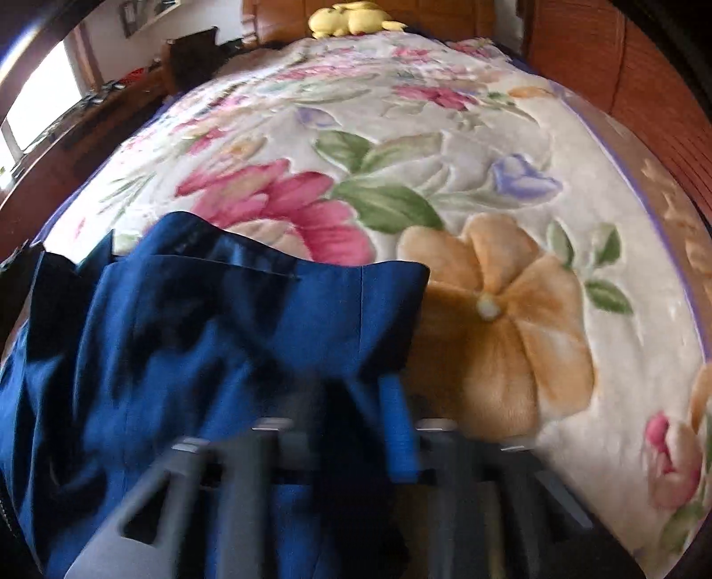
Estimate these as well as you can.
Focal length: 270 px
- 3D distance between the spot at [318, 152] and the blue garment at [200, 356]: 242 millimetres
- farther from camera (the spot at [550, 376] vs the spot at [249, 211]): the spot at [249, 211]
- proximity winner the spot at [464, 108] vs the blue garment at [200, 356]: the blue garment at [200, 356]
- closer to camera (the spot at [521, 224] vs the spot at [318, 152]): the spot at [521, 224]
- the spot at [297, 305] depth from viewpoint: 135 millimetres
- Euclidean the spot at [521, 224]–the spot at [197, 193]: 334 millimetres
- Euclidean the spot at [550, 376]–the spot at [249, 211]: 267 millimetres
